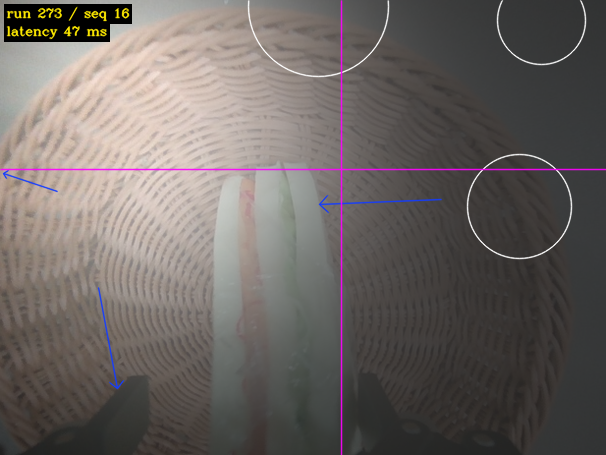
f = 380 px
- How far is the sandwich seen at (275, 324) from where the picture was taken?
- 141 millimetres.
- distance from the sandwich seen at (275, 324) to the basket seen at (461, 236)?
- 114 millimetres.
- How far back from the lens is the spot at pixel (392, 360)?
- 222 millimetres.
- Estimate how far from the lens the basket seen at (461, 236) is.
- 199 millimetres.
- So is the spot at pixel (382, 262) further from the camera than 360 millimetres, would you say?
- No.
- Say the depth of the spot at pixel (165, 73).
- 180 millimetres.
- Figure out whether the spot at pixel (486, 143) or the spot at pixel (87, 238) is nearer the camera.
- The spot at pixel (486, 143).
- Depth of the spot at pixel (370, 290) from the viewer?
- 215 millimetres.
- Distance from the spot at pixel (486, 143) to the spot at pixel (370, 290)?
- 98 millimetres.
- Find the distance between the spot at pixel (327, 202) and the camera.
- 208 millimetres.
